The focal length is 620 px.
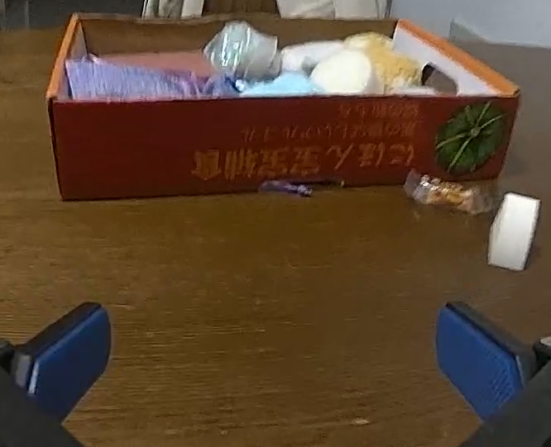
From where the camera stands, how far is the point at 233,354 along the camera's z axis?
28.0 centimetres

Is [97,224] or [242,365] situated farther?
[97,224]

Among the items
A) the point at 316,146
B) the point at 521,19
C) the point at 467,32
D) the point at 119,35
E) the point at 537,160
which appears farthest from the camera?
the point at 467,32

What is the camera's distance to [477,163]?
441 millimetres

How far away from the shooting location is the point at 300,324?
0.302 m

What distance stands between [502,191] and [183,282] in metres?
0.251

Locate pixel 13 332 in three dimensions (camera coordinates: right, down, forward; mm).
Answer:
(-125, 54, 276)

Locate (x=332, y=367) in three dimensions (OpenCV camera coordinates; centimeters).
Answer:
(2.6, 6.6, 27.8)

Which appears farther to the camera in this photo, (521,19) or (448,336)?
(521,19)

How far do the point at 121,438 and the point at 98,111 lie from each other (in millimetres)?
197

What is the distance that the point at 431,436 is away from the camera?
0.243 metres

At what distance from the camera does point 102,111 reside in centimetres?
35.1

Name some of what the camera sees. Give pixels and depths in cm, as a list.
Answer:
- open red cardboard box (279, 146): 39.3 cm
- brown wooden worktop (279, 270): 33.8 cm

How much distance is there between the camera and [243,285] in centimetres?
32.4

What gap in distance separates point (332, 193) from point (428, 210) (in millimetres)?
65

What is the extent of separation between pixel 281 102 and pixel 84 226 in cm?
14.2

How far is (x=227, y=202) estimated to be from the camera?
1.305 feet

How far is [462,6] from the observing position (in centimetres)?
163.1
